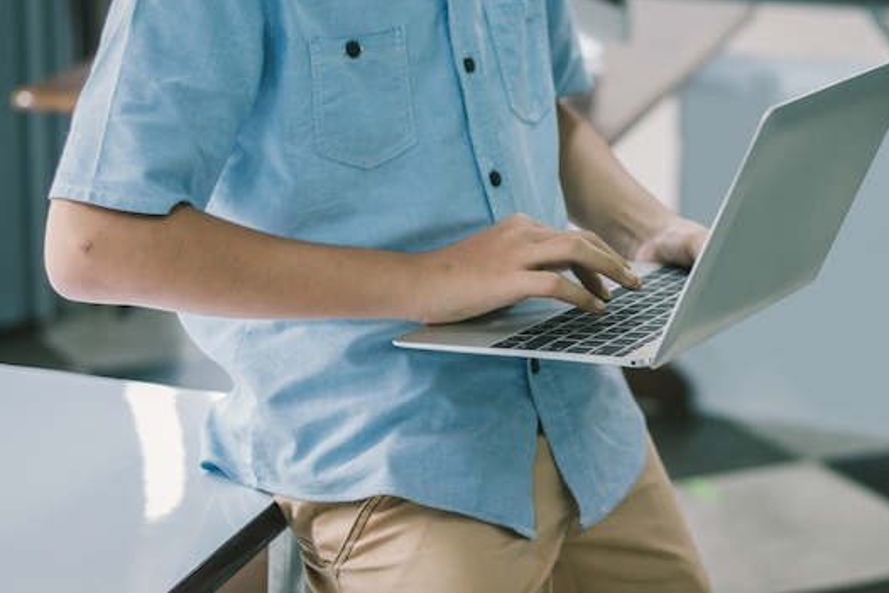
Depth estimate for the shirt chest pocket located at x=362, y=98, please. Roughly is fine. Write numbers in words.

one hundred eighty centimetres

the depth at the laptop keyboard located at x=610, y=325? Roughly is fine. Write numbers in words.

one hundred eighty-two centimetres

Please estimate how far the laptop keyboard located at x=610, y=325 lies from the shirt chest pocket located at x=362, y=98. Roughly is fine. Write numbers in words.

twenty-six centimetres

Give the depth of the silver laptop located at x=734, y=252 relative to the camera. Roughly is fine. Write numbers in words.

one hundred seventy centimetres

